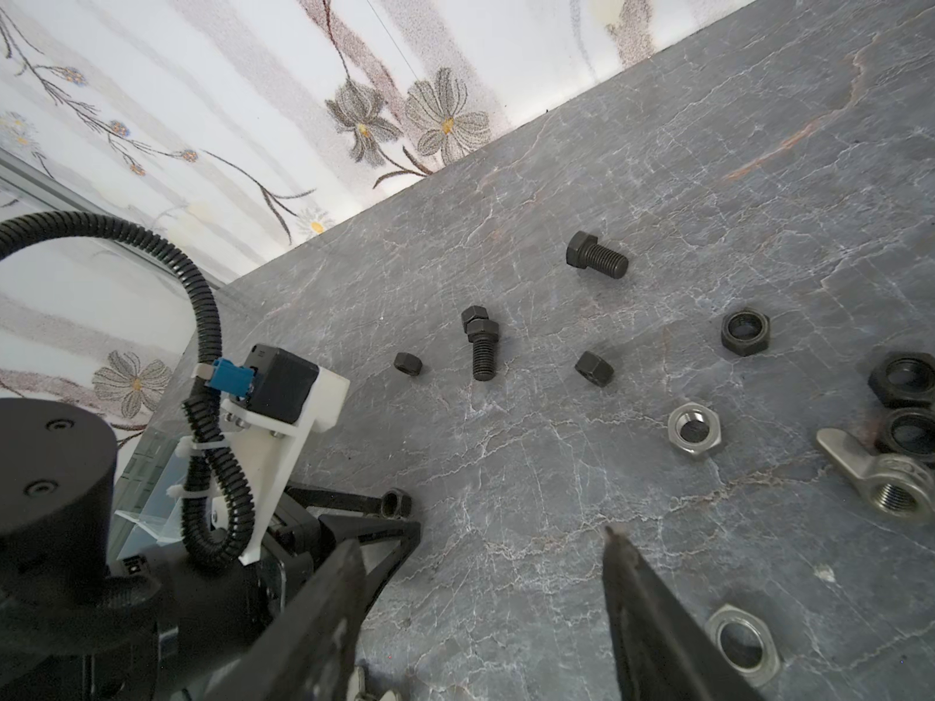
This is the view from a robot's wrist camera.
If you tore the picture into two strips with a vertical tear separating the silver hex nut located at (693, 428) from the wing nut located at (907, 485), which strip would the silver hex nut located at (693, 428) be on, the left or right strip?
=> left
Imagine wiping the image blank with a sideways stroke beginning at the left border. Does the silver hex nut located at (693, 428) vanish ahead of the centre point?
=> no
